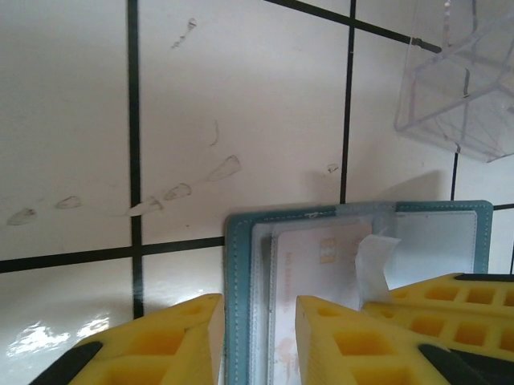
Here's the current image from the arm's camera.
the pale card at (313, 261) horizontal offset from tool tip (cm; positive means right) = 2.6
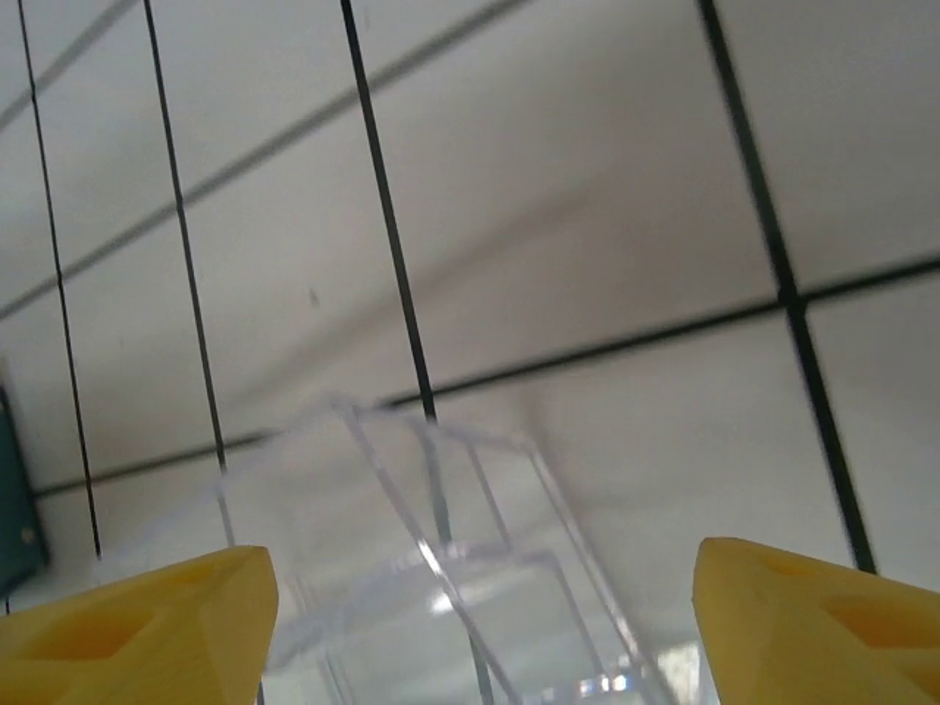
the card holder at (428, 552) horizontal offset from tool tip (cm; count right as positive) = -1.5
